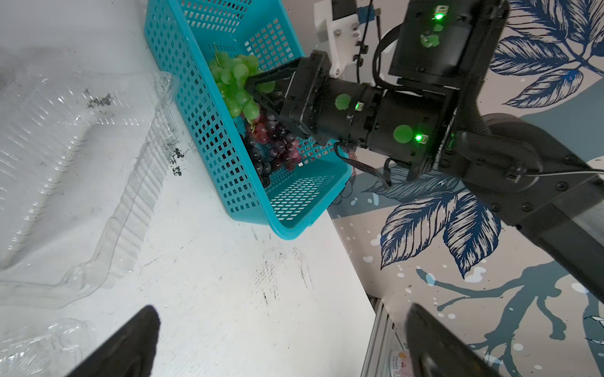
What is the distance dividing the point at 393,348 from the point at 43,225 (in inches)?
27.58

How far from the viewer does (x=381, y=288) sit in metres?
0.662

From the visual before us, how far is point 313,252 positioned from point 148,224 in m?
0.307

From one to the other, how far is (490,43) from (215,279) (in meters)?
0.343

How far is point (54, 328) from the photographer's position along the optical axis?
19.1cm

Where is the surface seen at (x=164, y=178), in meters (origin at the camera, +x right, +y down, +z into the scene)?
(-0.168, -0.011, 0.294)

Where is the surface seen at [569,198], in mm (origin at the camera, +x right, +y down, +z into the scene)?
(174, 6, 181)

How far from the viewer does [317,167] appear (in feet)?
1.597

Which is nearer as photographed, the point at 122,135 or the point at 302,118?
the point at 302,118

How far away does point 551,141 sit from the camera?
0.606 feet

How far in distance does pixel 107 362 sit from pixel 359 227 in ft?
1.935

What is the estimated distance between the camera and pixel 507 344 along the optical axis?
0.559 meters

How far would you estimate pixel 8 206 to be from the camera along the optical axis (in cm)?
18.4

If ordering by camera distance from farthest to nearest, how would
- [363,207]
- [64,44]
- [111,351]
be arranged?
[363,207], [64,44], [111,351]

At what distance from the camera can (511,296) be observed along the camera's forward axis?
0.514m

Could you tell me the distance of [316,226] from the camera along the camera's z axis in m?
0.530

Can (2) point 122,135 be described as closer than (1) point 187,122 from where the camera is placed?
Yes
